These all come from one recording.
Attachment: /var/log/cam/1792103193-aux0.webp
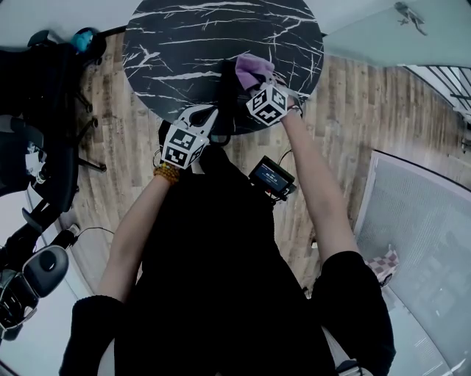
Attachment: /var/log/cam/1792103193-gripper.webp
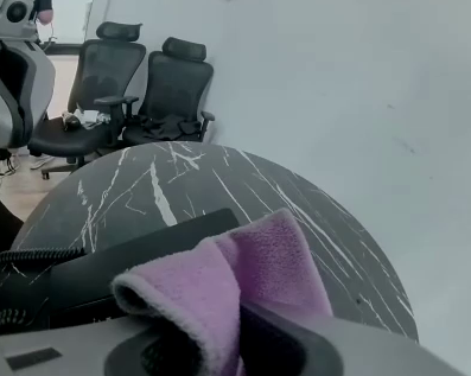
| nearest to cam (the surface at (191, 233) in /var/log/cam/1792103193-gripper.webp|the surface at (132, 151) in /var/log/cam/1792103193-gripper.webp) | surface at (191, 233) in /var/log/cam/1792103193-gripper.webp |
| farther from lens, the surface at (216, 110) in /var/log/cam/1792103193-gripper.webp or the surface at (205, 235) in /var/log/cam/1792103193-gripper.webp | surface at (216, 110) in /var/log/cam/1792103193-gripper.webp |
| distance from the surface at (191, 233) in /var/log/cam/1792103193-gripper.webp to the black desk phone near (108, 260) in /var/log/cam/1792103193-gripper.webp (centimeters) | 7.7 |
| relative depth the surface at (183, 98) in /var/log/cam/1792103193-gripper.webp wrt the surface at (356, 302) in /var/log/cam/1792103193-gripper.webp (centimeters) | 108.9 |
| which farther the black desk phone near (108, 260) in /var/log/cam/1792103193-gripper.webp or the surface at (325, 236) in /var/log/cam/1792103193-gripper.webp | surface at (325, 236) in /var/log/cam/1792103193-gripper.webp |
